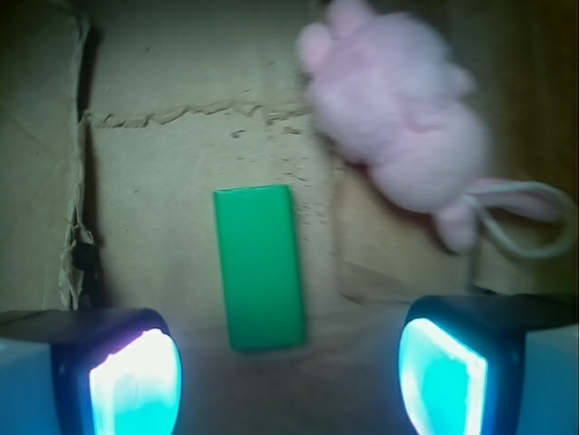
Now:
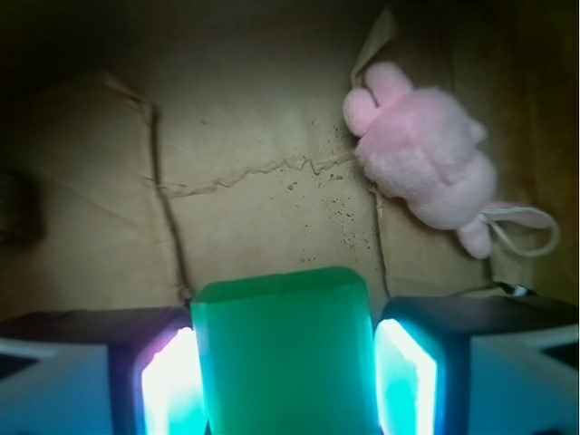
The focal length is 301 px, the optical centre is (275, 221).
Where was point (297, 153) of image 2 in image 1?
[248, 96]
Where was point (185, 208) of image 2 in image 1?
[109, 141]
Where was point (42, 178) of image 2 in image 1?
out of view
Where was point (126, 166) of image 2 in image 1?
[56, 88]
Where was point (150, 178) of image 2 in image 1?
[74, 101]
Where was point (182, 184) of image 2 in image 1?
[111, 113]
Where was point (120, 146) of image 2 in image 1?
[56, 66]
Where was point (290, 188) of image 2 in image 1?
[234, 135]
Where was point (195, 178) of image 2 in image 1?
[126, 109]
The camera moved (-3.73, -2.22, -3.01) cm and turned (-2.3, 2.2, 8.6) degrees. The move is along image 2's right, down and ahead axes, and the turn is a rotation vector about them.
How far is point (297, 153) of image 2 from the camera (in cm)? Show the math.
Match in image 1: (248, 96)
Lens distortion: small
With the camera's turn undone = (248, 96) rotated by (2.3, -2.2, -8.6) degrees = (216, 87)
Parallax in x = 216 - 297 = -81 px
Pixels from centre = 216 - 275 = -59 px
Depth = (focal length · move right - pixels from centre · move ahead) / parallax = (301 · (-3.73) - (-59) · (-3.01)) / (-81) = (-1122.73 - 177.59) / (-81) = -1300.32 / (-81) = 16.1 cm
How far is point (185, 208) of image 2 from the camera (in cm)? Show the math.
Match in image 1: (109, 141)
Lens distortion: small
With the camera's turn undone = (109, 141) rotated by (2.3, -2.2, -8.6) degrees = (80, 154)
Parallax in x = 80 - 185 = -105 px
Pixels from centre = 80 - 275 = -195 px
Depth = (focal length · move right - pixels from centre · move ahead) / parallax = (301 · (-3.73) - (-195) · (-3.01)) / (-105) = (-1122.73 - 586.95) / (-105) = -1709.68 / (-105) = 16.3 cm
